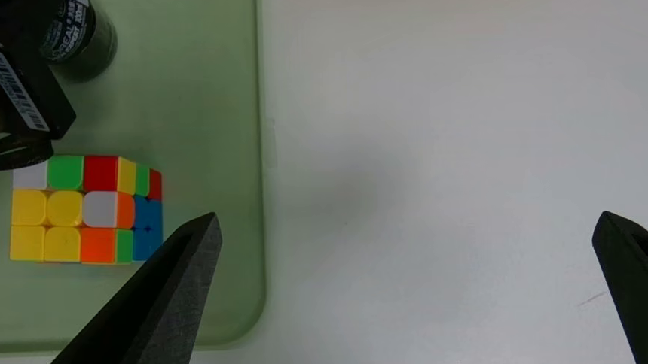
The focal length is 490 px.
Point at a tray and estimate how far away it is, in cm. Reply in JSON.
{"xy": [166, 111], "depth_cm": 30.6}
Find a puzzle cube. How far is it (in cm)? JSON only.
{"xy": [86, 198], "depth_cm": 24.8}
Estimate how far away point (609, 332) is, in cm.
30.1
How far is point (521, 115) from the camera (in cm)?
30.7
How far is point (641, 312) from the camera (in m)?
0.093
